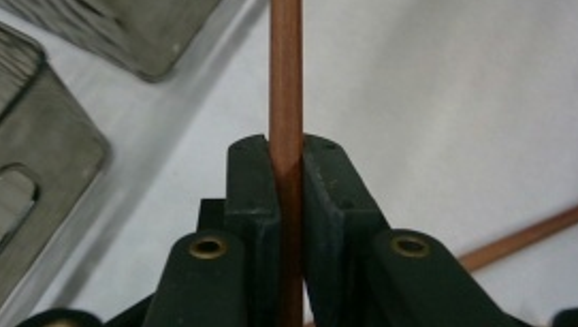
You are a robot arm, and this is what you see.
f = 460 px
Work out how far pixel <361, 221> is from the camera's viewpoint. Report lengths in m. A rough figure will do.
0.08 m.
Pixel <173, 189> and pixel <265, 150>: which is further from the camera?
Pixel <173, 189>.
Let me check the distance from the reddish-brown chopstick at <284, 13> to pixel <361, 150>. Report lengths in m. A rough figure will do.
0.12 m.
Pick the farther one: the reddish-brown chopstick at <284, 13> or pixel <547, 261>.
Pixel <547, 261>.
